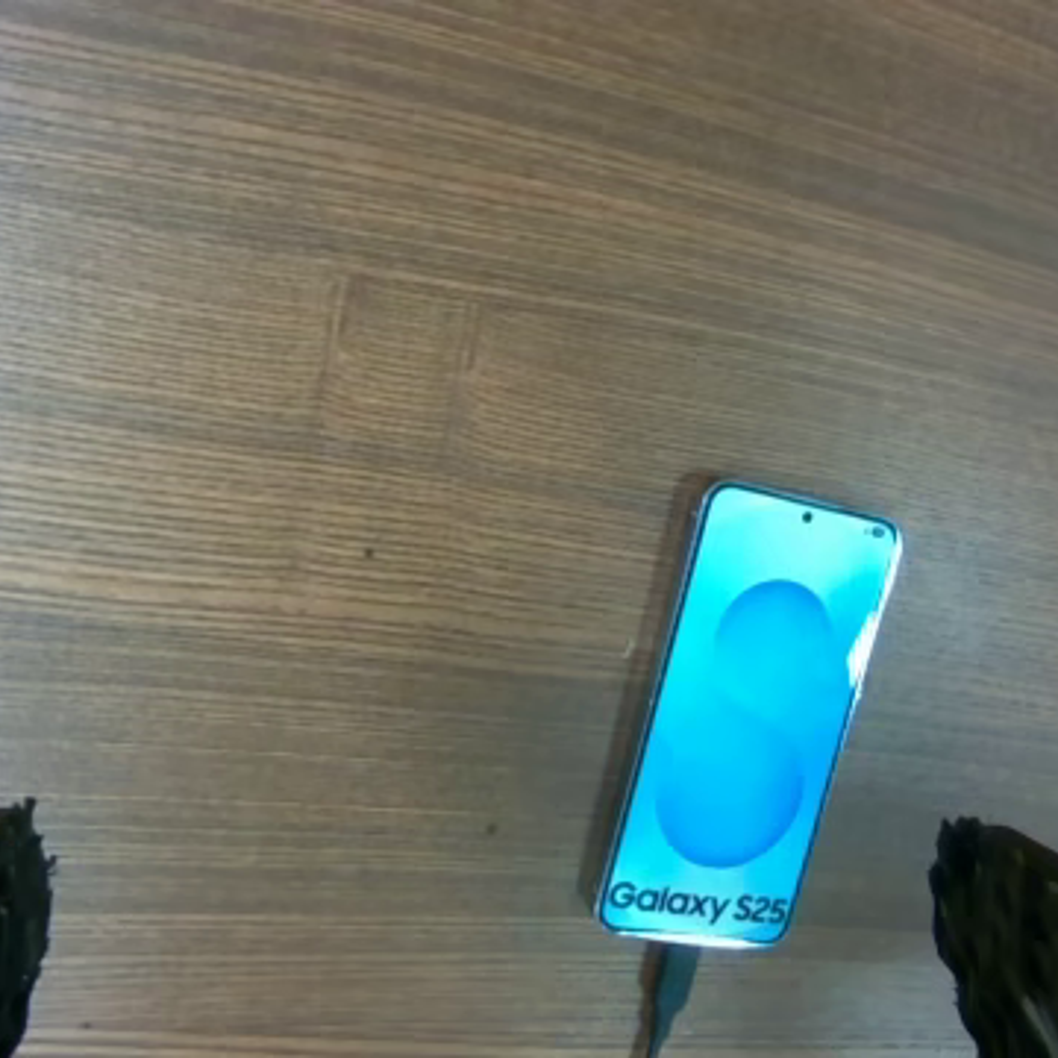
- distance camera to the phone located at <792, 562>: 29.4cm.
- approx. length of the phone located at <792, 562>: 14.7cm.
